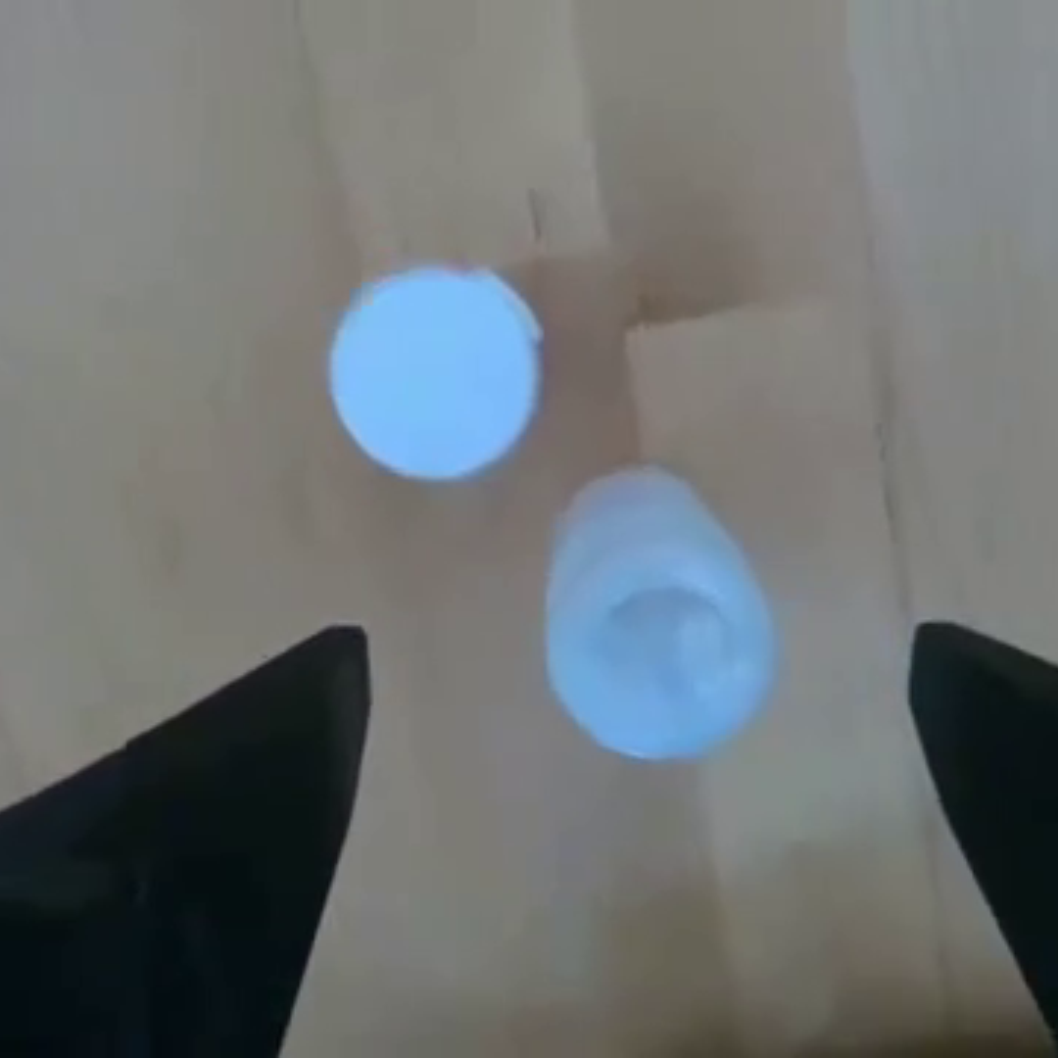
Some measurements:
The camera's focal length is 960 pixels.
From the camera's view, the space between the round white cap at [436, 368] and the translucent bottle at [656, 615] lies on which side of the round white cap at [436, 368], right or left? Return JSON.
=> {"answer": "right"}
If this photo were printed on thin paper and held up to a light, would the round white cap at [436, 368] look to the left or right of the translucent bottle at [656, 615] when seen from the front? Return JSON.
=> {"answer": "left"}
